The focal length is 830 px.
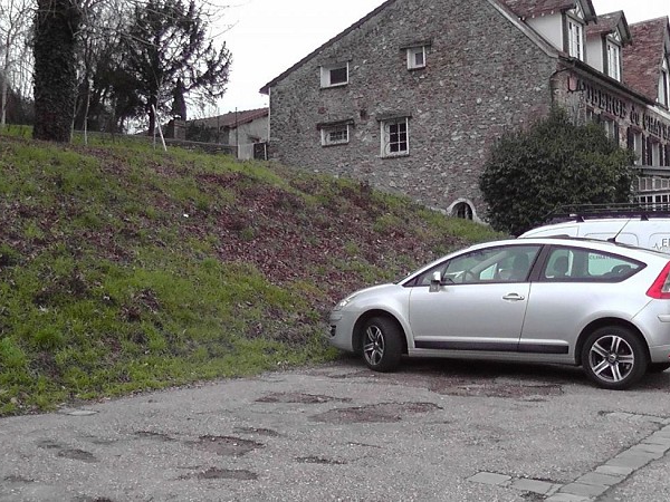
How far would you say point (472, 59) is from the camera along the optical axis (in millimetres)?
28003

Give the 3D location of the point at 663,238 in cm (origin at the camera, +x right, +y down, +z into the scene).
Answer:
(477, -19, 1210)

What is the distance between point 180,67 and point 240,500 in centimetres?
4127

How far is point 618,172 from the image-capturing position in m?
24.0

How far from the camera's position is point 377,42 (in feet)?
99.5

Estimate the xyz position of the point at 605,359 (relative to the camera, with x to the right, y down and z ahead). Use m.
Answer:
(2.91, 1.17, 8.95)

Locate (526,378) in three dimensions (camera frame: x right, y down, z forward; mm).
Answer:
(2233, 1492, 9711)

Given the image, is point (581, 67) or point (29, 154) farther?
point (581, 67)

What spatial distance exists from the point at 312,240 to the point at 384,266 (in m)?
1.55

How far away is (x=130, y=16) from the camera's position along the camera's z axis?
15.8 metres

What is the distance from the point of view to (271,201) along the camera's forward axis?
17780mm

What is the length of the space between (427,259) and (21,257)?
31.2ft

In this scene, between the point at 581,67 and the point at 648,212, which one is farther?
the point at 581,67

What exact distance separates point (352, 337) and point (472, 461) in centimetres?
470

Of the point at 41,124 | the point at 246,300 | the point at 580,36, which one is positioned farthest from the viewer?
the point at 580,36

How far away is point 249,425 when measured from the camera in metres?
7.13

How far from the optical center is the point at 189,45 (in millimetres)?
42310

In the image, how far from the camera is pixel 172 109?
1778 inches

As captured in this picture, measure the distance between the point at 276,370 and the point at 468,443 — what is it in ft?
14.0

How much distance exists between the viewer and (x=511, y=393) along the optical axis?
28.7 ft

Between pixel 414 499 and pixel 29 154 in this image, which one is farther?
pixel 29 154

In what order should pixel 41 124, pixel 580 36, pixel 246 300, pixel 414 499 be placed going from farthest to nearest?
1. pixel 580 36
2. pixel 41 124
3. pixel 246 300
4. pixel 414 499

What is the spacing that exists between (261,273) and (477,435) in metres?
7.41
